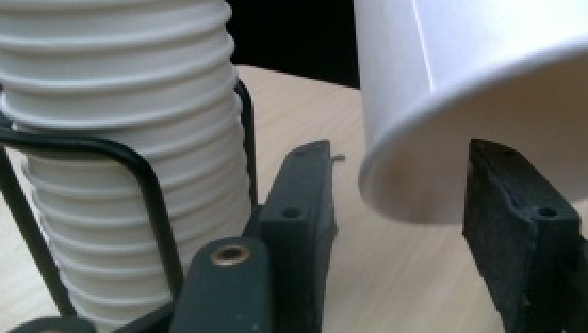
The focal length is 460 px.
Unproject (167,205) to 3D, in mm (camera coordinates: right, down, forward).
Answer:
(-47, 15, 183)

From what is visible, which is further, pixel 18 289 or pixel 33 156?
pixel 18 289

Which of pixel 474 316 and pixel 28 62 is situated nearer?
pixel 28 62

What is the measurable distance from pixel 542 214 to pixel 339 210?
27.2cm

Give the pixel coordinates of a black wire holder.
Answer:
[150,182]

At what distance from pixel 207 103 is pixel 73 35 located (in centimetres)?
4.9

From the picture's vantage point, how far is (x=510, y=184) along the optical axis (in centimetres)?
8.2

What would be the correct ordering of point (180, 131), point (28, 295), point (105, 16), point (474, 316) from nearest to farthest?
point (105, 16), point (180, 131), point (474, 316), point (28, 295)

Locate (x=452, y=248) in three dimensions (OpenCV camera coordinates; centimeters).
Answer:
(10.5, 5.4, 29.8)

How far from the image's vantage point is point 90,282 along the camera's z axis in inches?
7.96

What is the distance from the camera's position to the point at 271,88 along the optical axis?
58.0 cm

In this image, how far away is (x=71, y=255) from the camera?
19.9cm

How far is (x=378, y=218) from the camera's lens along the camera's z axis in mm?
331

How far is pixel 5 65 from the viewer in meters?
0.17

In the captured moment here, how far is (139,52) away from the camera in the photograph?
0.522 ft

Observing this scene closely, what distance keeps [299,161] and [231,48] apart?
0.340 feet

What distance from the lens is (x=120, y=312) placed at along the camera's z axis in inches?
8.12

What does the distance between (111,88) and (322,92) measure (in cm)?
41.9
